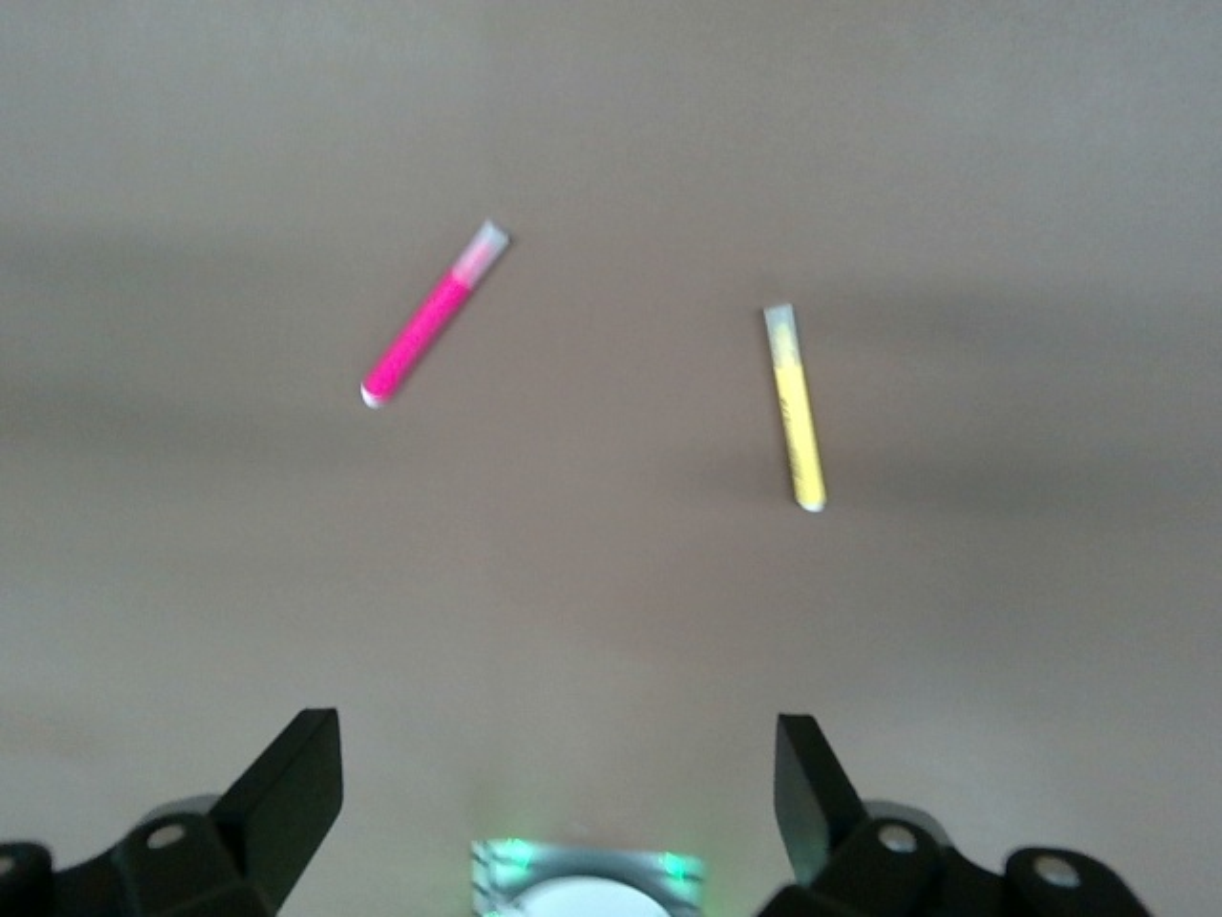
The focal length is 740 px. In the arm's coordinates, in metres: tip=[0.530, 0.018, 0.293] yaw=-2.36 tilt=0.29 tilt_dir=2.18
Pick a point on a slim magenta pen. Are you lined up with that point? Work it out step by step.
Slim magenta pen: at (434, 316)
Spot straight below the gripper: (617, 364)
Offset right in the image ~ -0.106 m
Offset up in the image ~ 0.031 m
Image right, in the arm's axes = (cos(yaw), sin(yaw)) = (cos(-2.36), sin(-2.36)) = (-0.710, -0.704)
Image up, in the arm's axes = (-sin(yaw), cos(yaw)) = (0.704, -0.710)
Move = offset right * image right + offset up * image up = -0.106 * (-0.710, -0.704) + 0.031 * (0.704, -0.710) = (0.097, 0.053) m
Target = tip + move = (0.530, 0.018) + (0.097, 0.053) = (0.627, 0.071) m
Length of the move = sqrt(0.097**2 + 0.053**2) = 0.111 m
Lined up (within 0.02 m)? 0.111 >= 0.02, so no
